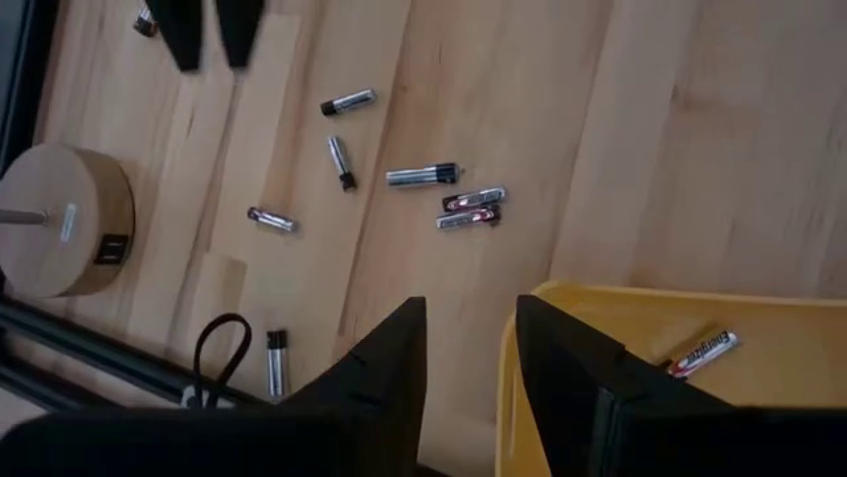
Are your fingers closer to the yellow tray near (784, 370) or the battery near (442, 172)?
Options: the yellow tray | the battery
the battery

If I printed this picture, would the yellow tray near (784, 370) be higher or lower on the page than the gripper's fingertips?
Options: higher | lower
lower

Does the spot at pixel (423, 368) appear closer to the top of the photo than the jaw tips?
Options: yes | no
no

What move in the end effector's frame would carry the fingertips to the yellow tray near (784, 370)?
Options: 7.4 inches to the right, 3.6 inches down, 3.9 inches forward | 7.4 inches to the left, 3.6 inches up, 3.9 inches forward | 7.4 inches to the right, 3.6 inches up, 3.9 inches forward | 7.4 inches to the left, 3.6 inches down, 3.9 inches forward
7.4 inches to the right, 3.6 inches down, 3.9 inches forward

